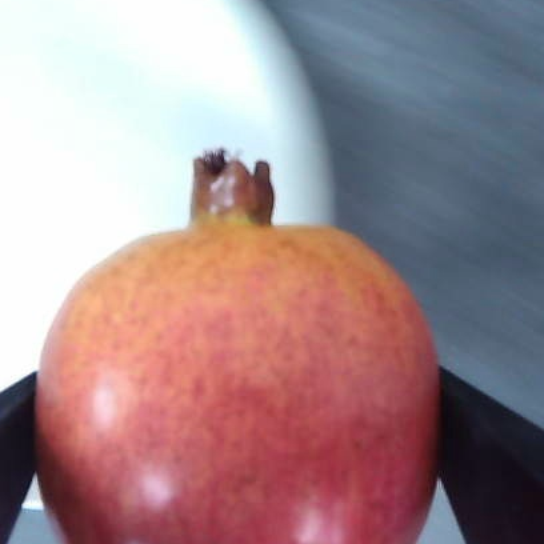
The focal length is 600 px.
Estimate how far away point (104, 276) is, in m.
0.105
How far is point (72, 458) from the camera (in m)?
0.093
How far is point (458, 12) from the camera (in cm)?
19.5
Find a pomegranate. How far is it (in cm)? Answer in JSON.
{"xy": [238, 400], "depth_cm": 8.7}
